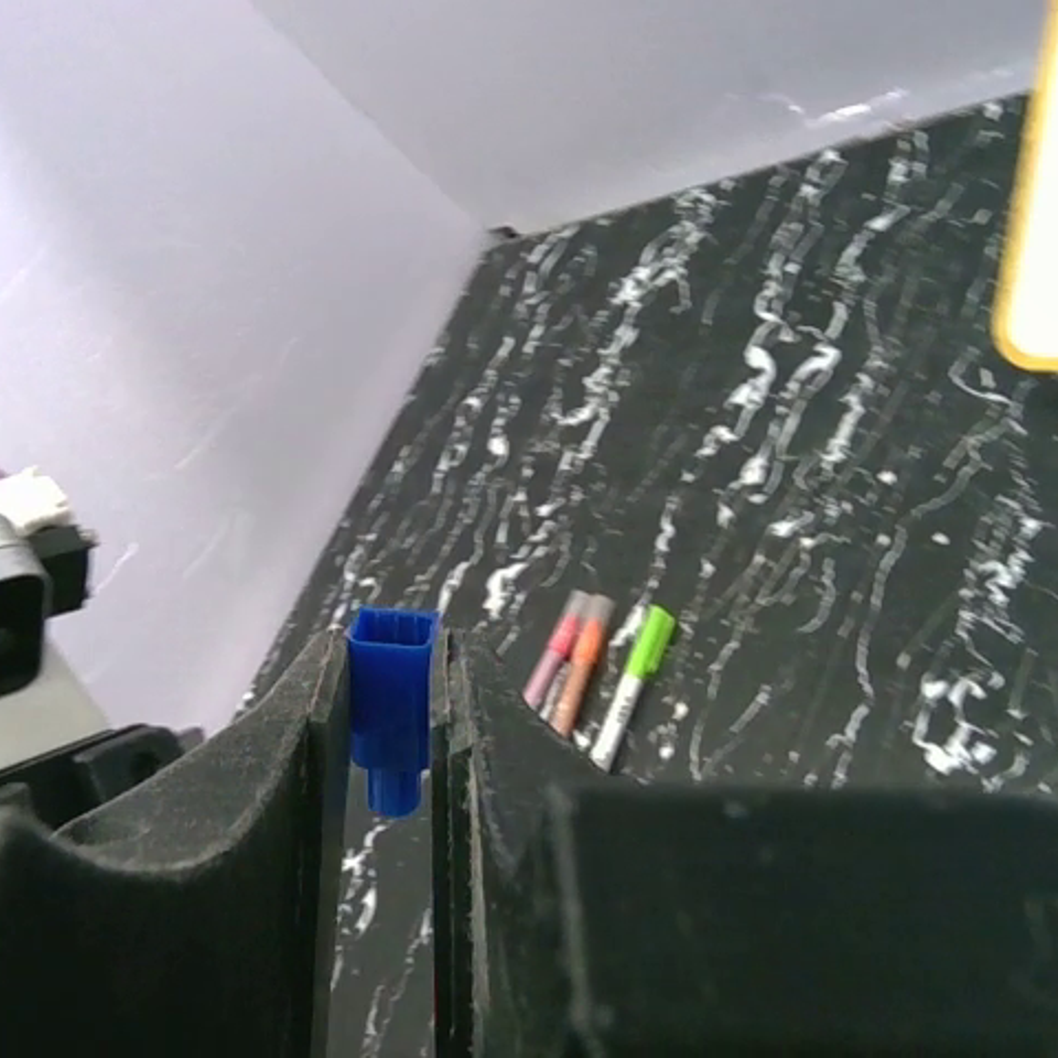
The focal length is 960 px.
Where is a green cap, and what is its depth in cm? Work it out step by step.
Pixel: (657, 622)
Edge pixels: (639, 676), (664, 608)
Apparent size = sqrt((664 - 639)^2 + (676 - 608)^2) = 72 px
Real size ≈ 3.9 cm
Depth = focal length * real size / apparent size = 960 * 3.9 / 72 = 52.0 cm
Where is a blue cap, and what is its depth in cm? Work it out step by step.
Pixel: (391, 633)
Edge pixels: (380, 813), (393, 609)
Apparent size = sqrt((393 - 380)^2 + (813 - 609)^2) = 204 px
Real size ≈ 3.3 cm
Depth = focal length * real size / apparent size = 960 * 3.3 / 204 = 15.5 cm
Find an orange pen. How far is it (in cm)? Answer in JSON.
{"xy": [587, 651], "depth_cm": 53.8}
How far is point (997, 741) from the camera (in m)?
0.37
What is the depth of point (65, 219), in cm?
74.5
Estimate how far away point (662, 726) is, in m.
0.49
